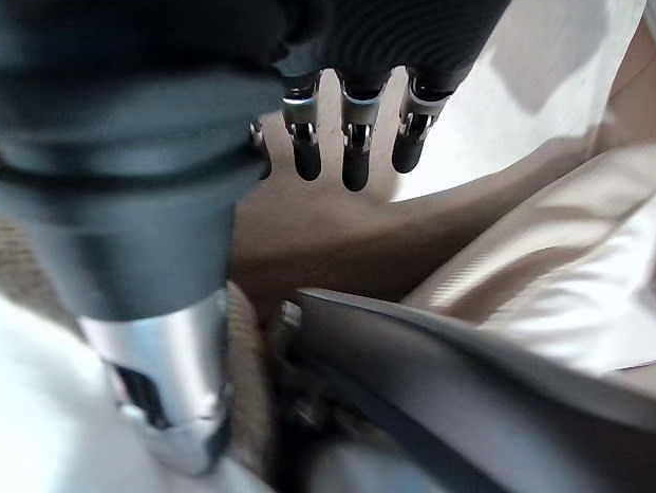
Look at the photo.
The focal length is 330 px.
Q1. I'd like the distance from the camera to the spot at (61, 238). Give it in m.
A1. 0.06

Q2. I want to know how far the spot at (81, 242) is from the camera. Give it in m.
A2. 0.06

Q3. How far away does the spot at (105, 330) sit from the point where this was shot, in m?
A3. 0.08

